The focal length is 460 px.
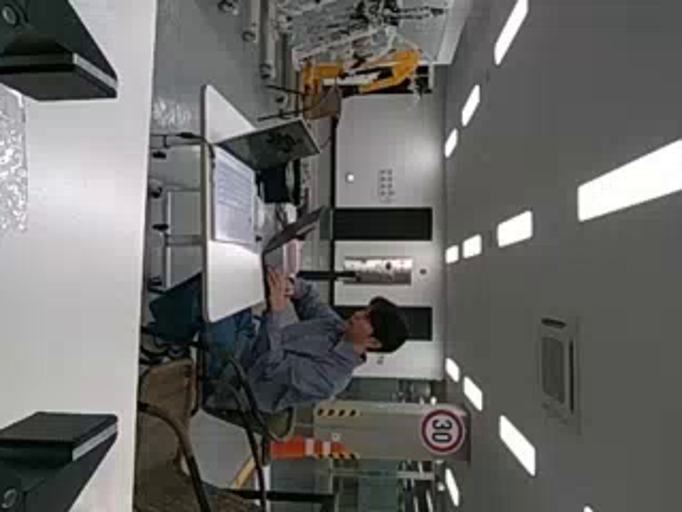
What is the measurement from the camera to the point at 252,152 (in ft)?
4.301

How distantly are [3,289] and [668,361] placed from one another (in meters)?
2.891

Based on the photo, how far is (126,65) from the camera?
56.0cm

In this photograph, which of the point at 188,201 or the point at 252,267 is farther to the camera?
the point at 188,201

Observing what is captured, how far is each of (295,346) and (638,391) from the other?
2.111m

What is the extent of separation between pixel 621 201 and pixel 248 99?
284.3 centimetres

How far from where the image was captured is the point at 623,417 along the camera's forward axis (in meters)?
2.834

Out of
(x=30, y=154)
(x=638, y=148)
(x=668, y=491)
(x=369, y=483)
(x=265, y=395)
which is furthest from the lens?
(x=369, y=483)

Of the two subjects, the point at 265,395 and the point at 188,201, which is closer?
the point at 265,395

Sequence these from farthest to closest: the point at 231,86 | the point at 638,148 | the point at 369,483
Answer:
the point at 369,483
the point at 231,86
the point at 638,148

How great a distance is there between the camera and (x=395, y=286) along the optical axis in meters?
7.853

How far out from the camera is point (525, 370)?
463.4 cm

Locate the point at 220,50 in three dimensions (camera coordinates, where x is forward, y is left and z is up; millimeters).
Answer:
(3164, 832, 1422)

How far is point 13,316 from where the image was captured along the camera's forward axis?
0.384 meters

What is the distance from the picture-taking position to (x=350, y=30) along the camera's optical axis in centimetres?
475.2

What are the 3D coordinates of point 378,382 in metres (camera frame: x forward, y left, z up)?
(7.965, -0.636, -2.180)

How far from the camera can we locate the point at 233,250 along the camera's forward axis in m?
1.311

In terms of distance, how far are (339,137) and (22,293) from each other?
7.566m

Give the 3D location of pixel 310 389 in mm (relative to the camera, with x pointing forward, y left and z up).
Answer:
(1786, 120, -515)

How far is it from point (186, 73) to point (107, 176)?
7.901 ft

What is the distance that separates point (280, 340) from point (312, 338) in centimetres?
19.8

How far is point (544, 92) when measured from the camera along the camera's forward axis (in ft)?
13.974

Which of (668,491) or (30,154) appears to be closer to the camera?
(30,154)
